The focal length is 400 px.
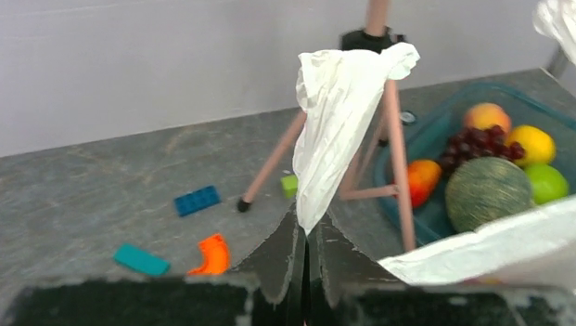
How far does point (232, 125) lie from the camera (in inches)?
29.10

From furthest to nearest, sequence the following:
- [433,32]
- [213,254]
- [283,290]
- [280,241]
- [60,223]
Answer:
1. [433,32]
2. [60,223]
3. [213,254]
4. [280,241]
5. [283,290]

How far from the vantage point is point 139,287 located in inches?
1.40

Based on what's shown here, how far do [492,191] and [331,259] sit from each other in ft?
1.58

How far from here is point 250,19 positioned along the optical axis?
0.62m

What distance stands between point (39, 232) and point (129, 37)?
30.8cm

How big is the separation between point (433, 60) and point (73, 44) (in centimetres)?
62.3

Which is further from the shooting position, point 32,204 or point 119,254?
point 32,204

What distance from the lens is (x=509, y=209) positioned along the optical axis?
19.35 inches

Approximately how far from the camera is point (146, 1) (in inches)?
22.26

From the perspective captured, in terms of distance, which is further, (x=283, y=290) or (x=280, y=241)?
(x=280, y=241)

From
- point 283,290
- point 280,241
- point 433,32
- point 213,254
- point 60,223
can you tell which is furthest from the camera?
point 433,32

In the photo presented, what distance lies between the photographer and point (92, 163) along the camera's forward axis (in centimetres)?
68.1

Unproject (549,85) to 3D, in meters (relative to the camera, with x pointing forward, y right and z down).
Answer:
(0.822, 0.564, -0.166)

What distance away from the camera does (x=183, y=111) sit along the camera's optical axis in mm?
720

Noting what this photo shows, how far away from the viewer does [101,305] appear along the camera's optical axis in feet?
0.11

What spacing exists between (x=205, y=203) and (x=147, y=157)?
150 mm

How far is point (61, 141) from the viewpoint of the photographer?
700 mm

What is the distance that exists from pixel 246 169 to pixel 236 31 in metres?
0.22

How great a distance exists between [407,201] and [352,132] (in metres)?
0.39

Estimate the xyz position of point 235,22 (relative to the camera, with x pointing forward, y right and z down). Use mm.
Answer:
(621, -80, -216)

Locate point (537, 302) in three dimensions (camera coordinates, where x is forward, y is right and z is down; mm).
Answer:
(32, 21, 12)
